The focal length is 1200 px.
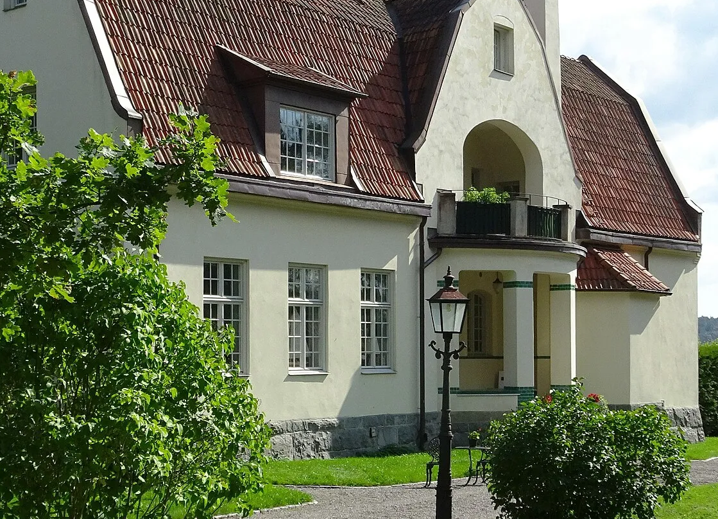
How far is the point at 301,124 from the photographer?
23.1 meters

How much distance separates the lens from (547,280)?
96.7ft

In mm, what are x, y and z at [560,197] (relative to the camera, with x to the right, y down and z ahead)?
(4957, -1526, 29878)

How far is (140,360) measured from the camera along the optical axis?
8.36 m

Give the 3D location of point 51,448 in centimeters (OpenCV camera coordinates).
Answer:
(-206, 126, 799)

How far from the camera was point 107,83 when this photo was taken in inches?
786

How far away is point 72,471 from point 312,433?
15297 mm

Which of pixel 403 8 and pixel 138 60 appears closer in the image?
pixel 138 60

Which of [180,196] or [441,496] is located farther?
[441,496]

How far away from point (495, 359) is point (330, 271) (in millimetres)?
7980

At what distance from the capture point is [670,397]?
32789 millimetres

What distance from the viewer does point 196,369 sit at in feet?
28.9

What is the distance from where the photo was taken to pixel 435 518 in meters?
15.8

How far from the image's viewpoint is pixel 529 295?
27.0m

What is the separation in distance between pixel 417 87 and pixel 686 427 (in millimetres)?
13251

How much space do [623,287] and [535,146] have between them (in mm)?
4136

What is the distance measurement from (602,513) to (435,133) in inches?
529

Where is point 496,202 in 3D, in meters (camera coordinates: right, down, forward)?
(3.02, -1.26, 26.55)

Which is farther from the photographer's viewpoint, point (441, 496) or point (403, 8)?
point (403, 8)

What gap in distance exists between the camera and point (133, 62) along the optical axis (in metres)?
20.7

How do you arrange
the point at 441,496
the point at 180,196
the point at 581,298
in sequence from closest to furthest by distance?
the point at 180,196 → the point at 441,496 → the point at 581,298

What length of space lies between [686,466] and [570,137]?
62.4 ft

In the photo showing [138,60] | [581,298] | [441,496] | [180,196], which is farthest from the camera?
[581,298]
